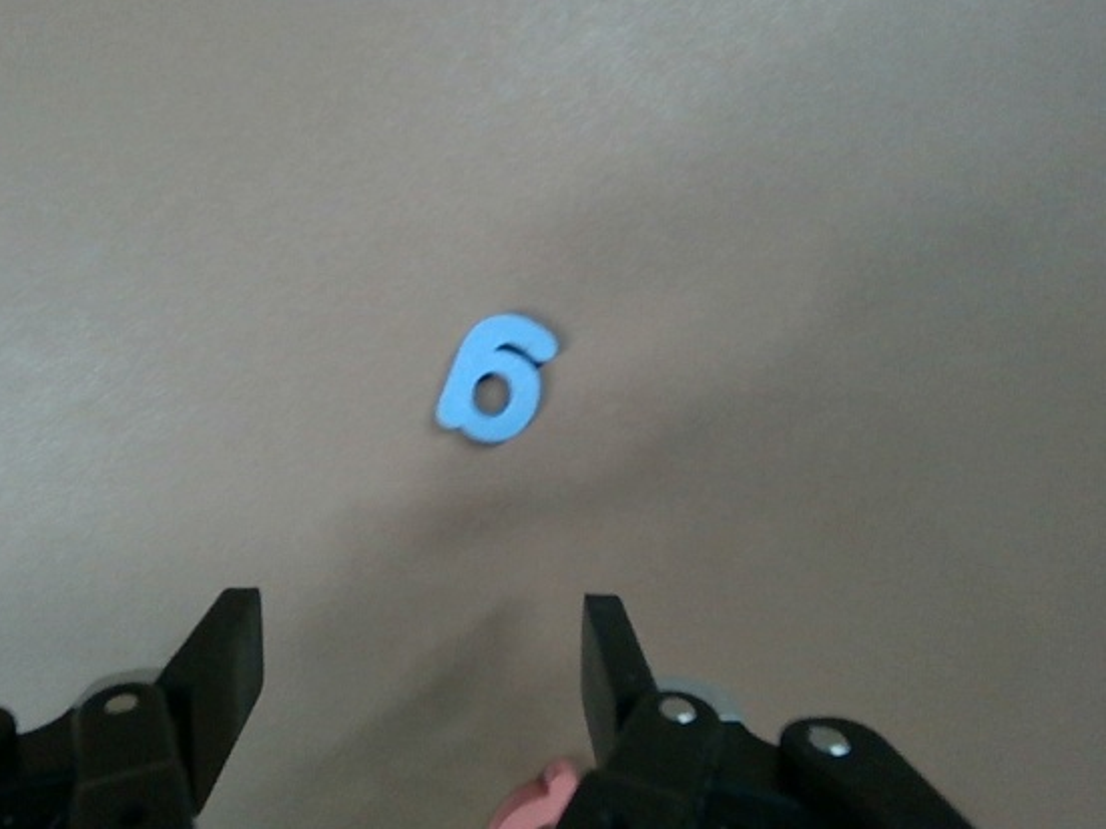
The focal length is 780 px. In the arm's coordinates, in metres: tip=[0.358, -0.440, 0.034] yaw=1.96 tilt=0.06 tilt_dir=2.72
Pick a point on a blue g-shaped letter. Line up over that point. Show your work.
Blue g-shaped letter: pixel (506, 346)
Spot straight below the gripper: (424, 582)
Gap right in the image ≈ 0.023 m
Gap up in the image ≈ 0.062 m
Image right, in the arm's axes = (cos(yaw), sin(yaw)) = (cos(1.96), sin(1.96)) = (-0.379, 0.925)
Image up, in the arm's axes = (-sin(yaw), cos(yaw)) = (-0.925, -0.379)
Move = gap right × image right + gap up × image up = 0.023 × (-0.379, 0.925) + 0.062 × (-0.925, -0.379) = (-0.066, -0.002) m
Target = tip + move = (0.358, -0.440) + (-0.066, -0.002) = (0.292, -0.442) m
Length of the move = √((-0.066)² + (-0.002)²) = 0.066 m
Lined up before the move (within 0.02 m)? 0.066 ≥ 0.02, so no
